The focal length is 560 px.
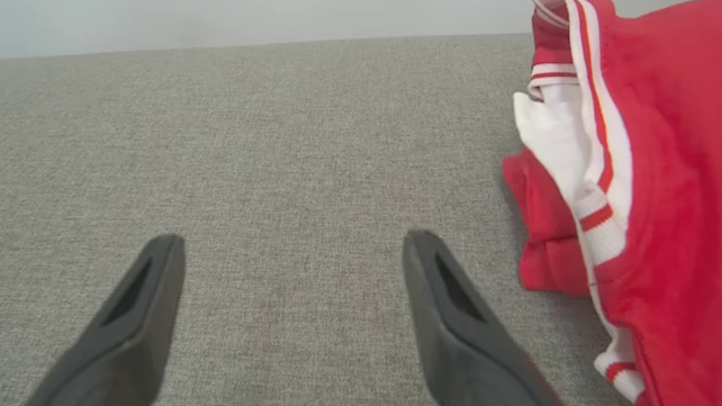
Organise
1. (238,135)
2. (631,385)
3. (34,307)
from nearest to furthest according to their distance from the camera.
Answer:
(631,385)
(34,307)
(238,135)

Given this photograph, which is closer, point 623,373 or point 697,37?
point 623,373

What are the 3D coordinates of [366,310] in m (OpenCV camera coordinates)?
(0.001, 0.038, 0.192)

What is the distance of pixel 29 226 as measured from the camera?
0.226 m

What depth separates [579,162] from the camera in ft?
0.613

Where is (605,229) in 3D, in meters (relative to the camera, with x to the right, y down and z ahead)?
(0.067, 0.008, 0.159)

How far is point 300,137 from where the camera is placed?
280 mm

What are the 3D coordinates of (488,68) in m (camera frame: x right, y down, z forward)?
(0.075, -0.081, 0.346)

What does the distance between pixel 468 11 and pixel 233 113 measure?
0.332m

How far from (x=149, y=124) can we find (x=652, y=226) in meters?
0.244

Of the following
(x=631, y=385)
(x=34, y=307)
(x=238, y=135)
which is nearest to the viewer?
(x=631, y=385)

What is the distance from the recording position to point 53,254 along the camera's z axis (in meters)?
0.212

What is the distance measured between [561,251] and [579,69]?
7.2 centimetres

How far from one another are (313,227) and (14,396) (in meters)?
0.122

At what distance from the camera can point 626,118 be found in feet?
0.641

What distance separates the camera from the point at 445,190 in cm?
24.4

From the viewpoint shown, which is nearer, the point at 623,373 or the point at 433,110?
the point at 623,373

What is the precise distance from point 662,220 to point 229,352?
0.446ft

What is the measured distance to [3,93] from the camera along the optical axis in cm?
33.6

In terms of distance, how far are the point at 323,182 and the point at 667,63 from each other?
13.8 centimetres

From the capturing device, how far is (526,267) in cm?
19.9

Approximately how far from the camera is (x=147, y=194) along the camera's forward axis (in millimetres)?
244

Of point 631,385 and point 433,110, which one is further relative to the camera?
point 433,110
